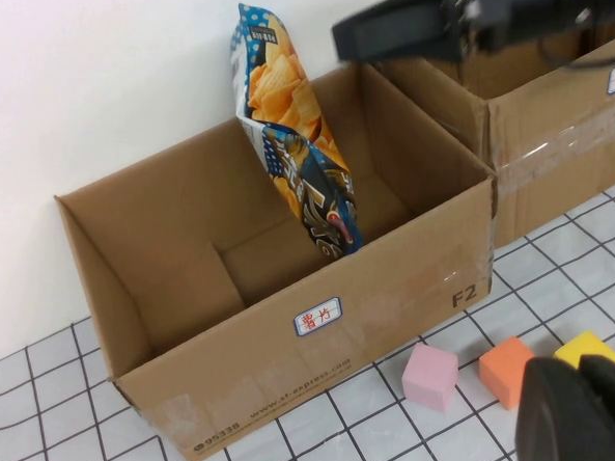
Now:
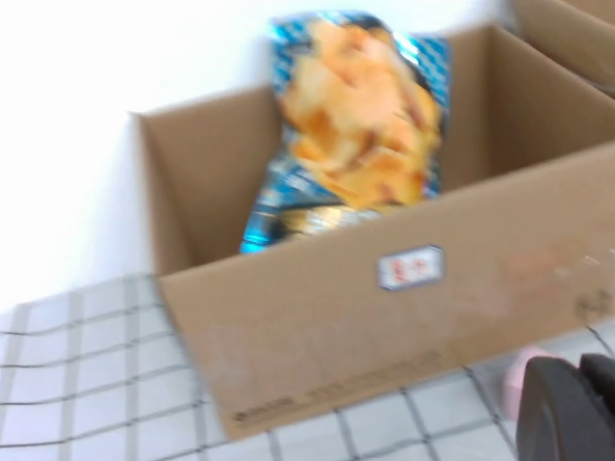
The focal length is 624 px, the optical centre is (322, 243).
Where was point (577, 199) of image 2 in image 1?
[439, 239]
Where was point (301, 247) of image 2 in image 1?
[231, 327]
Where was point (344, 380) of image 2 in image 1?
[279, 399]
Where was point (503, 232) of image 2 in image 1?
[386, 274]
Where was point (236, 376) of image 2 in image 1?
[192, 422]
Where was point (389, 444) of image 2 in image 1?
[322, 441]
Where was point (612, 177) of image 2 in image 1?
[463, 218]
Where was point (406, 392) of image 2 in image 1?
[329, 393]
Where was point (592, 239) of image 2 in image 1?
[456, 259]
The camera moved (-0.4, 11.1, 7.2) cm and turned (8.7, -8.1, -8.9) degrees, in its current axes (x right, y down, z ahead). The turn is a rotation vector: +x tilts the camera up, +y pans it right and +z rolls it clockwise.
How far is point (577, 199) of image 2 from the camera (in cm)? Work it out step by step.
Same point in image 1: (439, 239)
Lens distortion: small
Corrected for the turn = (439, 239) rotated by (-8.7, 8.1, 8.9) degrees = (527, 362)
Shift in y = 362 − 199 = 163 px
Pixels from centre = 362 − 243 = 119 px
Depth = (focal length × move down − pixels from centre × move ahead) / shift = (624 × 11.1 − 119 × 7.2) / 163 = (6926.4 − 856.8) / 163 = 6069.6 / 163 = 37.2 cm
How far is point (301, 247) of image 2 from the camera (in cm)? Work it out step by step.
Same point in image 1: (231, 327)
Lens distortion: small
Corrected for the turn = (231, 327) rotated by (-8.7, 8.1, 8.9) degrees = (299, 416)
Shift in y = 416 − 247 = 169 px
Pixels from centre = 416 − 243 = 173 px
Depth = (focal length × move down − pixels from centre × move ahead) / shift = (624 × 11.1 − 173 × 7.2) / 169 = (6926.4 − 1245.6) / 169 = 5680.8 / 169 = 33.6 cm
